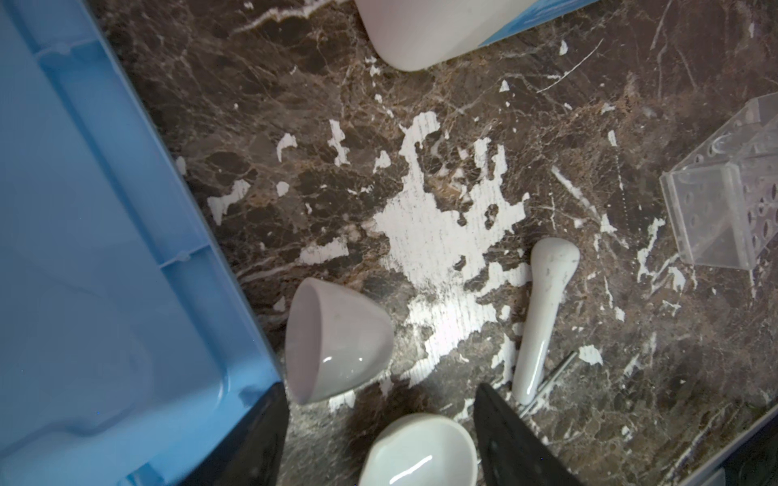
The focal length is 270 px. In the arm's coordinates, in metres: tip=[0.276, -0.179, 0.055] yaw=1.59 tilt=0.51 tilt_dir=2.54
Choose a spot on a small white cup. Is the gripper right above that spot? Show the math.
Small white cup: pixel (336, 340)
Going straight down, the gripper lands at: (365, 378)
Gap right in the picture ≈ -0.011 m
Gap up in the picture ≈ 0.016 m
Picture right, in the arm's axes = (cos(yaw), sin(yaw)) = (cos(1.59), sin(1.59)) = (-0.019, 1.000)
Picture up, in the arm's axes = (-sin(yaw), cos(yaw)) = (-1.000, -0.019)
Move = gap right × picture right + gap up × picture up = -0.011 × (-0.019, 1.000) + 0.016 × (-1.000, -0.019) = (-0.016, -0.011) m
New position = tip + move = (0.276, -0.179) + (-0.016, -0.011) = (0.260, -0.190) m
Distance to move = √((-0.016)² + (-0.011)²) = 0.019 m
Lined up (within 0.02 m)? 0.019 < 0.02, so yes
